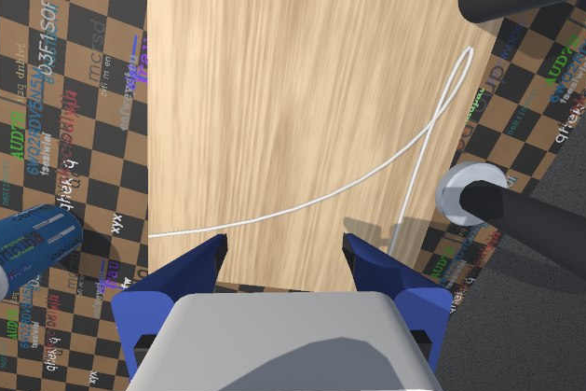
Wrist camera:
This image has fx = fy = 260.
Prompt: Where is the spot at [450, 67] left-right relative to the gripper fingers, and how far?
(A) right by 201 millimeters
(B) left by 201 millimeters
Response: A

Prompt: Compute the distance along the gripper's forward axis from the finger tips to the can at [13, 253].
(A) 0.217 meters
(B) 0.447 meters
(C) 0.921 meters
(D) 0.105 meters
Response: D

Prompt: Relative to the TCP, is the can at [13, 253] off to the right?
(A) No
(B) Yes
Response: A

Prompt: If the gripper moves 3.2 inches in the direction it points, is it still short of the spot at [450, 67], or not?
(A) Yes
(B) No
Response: A

